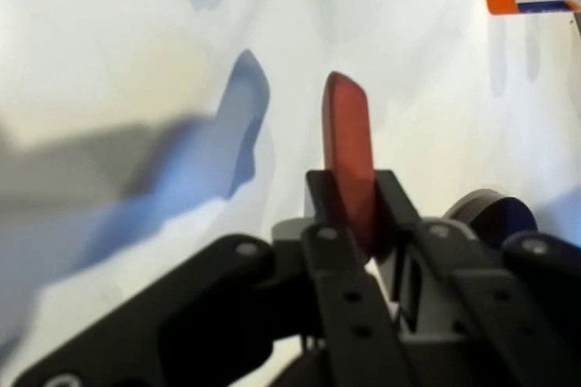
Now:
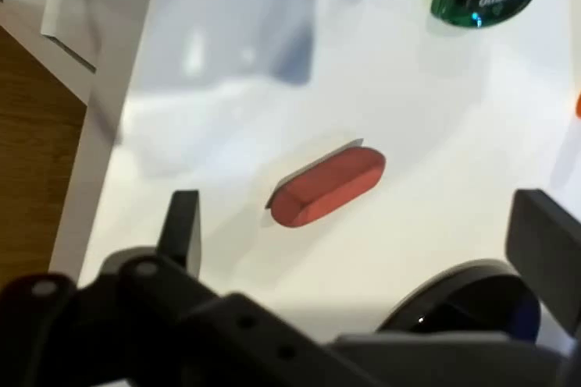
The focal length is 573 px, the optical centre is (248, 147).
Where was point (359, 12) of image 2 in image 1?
[225, 12]
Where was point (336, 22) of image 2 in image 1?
[205, 37]
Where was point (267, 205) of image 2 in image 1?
hidden
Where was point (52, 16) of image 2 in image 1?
out of view
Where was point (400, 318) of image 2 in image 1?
hidden
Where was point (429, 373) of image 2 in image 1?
on the gripper
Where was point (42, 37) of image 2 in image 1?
out of view
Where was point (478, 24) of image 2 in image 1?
out of view
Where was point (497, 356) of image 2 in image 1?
on the gripper
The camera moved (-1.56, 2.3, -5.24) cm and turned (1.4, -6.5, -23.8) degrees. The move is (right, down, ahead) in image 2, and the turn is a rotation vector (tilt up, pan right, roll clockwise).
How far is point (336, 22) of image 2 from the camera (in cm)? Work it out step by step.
Same point in image 1: (205, 37)
Lens distortion: small
With the camera's turn undone = (205, 37) rotated by (-1.4, 6.5, 23.8) degrees = (313, 56)
Disparity in y = 56 - 22 = 34 px
Pixels from centre = 56 - 147 = -91 px
Depth = (focal length * move down - pixels from centre * move ahead) / disparity = (573 * 2.3 - (-91) * (-5.24)) / 34 = (1317.9 - 476.84) / 34 = 841.06 / 34 = 24.7 cm
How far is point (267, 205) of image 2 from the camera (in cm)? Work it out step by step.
Same point in image 1: hidden, so can't triangulate
Depth: about 26.0 cm
